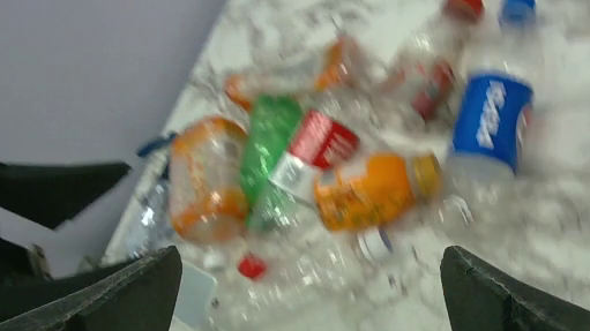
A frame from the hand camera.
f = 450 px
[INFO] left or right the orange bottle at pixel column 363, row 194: right
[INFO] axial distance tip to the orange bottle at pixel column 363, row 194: 18.4 centimeters
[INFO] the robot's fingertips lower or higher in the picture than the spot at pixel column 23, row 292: higher
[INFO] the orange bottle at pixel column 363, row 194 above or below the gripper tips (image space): above
